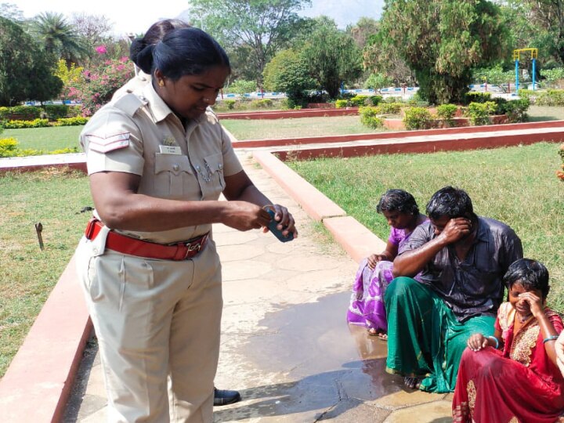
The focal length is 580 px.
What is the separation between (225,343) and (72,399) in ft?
2.94

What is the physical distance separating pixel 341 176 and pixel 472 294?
5.80 metres

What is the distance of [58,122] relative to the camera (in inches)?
1020

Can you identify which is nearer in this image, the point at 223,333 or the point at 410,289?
the point at 410,289

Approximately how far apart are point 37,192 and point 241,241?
444 cm

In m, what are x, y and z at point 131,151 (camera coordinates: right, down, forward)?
(-0.40, -0.16, 1.54)

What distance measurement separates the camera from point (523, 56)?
135ft

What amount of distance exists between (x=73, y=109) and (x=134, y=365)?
3179cm

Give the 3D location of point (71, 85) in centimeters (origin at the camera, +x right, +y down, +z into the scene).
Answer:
(-1199, -717, 3281)

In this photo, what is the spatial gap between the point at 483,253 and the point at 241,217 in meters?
1.36

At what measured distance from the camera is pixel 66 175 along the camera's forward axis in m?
9.90

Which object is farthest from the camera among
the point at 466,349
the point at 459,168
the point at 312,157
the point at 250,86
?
the point at 250,86

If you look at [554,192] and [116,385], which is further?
[554,192]

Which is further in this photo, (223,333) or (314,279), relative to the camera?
(314,279)

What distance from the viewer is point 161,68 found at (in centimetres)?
160

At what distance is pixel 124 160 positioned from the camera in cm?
152

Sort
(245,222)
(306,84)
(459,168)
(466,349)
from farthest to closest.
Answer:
1. (306,84)
2. (459,168)
3. (466,349)
4. (245,222)

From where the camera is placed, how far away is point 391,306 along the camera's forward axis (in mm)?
2611

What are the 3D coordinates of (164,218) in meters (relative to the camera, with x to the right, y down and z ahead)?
(-0.31, 0.02, 1.50)

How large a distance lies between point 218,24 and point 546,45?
1010 inches

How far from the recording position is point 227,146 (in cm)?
199

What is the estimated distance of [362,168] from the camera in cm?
902

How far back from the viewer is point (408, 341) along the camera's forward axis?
2604mm
